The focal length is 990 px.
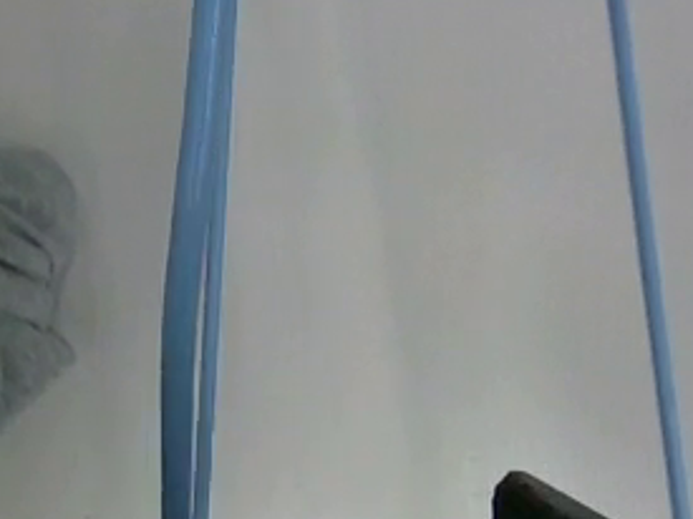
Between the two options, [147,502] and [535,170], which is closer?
[147,502]

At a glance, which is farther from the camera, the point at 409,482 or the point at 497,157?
the point at 497,157

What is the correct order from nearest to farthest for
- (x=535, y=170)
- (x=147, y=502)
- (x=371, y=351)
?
1. (x=147, y=502)
2. (x=371, y=351)
3. (x=535, y=170)

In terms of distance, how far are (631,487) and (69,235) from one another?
0.30m

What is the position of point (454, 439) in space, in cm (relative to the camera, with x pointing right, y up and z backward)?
(5.3, -9.0, -49.5)

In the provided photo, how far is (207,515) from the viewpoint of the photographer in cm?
46.4

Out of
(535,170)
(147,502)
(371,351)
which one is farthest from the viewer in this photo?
(535,170)

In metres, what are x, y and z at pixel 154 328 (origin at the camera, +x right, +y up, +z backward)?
(-0.095, -0.034, -0.480)

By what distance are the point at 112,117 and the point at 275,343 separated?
5.57 inches

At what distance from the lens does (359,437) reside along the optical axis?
1.596ft

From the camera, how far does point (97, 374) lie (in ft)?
1.54

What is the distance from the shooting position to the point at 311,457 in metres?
0.48

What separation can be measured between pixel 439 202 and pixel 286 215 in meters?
0.08

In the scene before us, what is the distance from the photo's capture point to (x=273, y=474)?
47.6 cm

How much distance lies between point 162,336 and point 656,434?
25.1cm

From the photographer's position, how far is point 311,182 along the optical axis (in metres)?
0.51

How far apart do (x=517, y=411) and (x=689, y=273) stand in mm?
115

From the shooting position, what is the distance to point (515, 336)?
1.675ft

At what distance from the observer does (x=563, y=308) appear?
0.52m

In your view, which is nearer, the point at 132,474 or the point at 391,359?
the point at 132,474

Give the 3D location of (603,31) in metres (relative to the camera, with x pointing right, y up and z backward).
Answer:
(0.130, 0.116, -0.551)

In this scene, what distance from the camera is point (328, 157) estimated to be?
0.51 meters

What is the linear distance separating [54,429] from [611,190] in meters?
0.31
